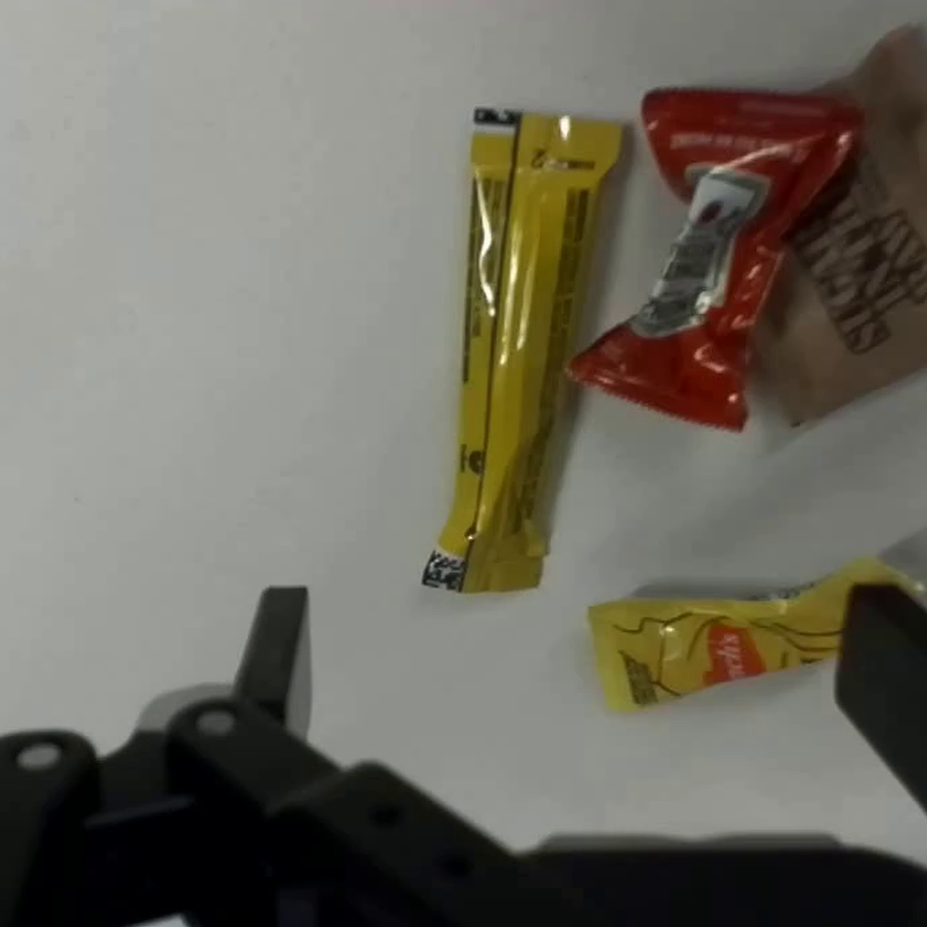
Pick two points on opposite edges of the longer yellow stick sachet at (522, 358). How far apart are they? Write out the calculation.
Actual size ≈ 11.0 cm
Endpoints: (496, 592), (550, 113)
Size in pixels = √((550 - 496)² + (592 - 113)²) = 482 px
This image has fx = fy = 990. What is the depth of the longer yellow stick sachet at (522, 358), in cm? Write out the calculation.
Depth = focal length · actual size / size in pixels = 990 · 11.0 / 482 = 22.6 cm
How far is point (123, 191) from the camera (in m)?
0.22
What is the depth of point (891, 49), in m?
0.18
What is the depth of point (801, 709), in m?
0.25
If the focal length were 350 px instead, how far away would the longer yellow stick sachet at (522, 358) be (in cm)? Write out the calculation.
Depth = focal length · actual size / size in pixels = 350 · 11.0 / 482 = 8.0 cm
